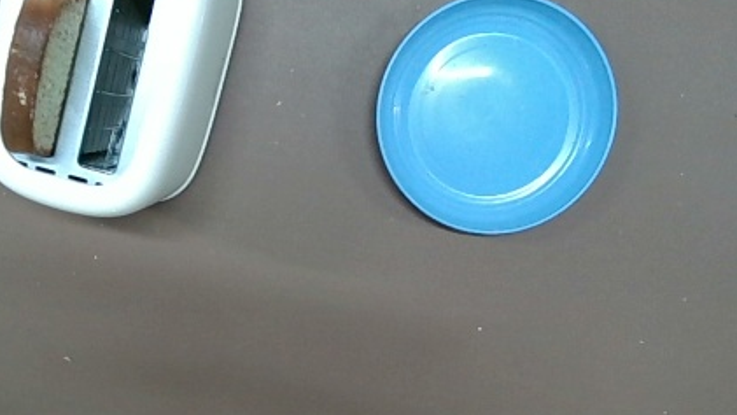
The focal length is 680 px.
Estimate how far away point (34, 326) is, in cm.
62.6
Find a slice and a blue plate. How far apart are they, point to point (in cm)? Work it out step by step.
Slice: pixel (51, 16), depth ≈ 38.0 cm
Blue plate: pixel (499, 95), depth ≈ 56.9 cm
Difference in the image plane ≈ 31.4 cm
Depth difference = 56.9 - 38.0 = 18.9 cm
Total distance = sqrt(difference in the image plane^2 + depth difference^2) = sqrt(31.4^2 + 18.9^2) = 36.6 cm
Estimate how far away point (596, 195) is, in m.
0.589
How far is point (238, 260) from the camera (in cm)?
60.9
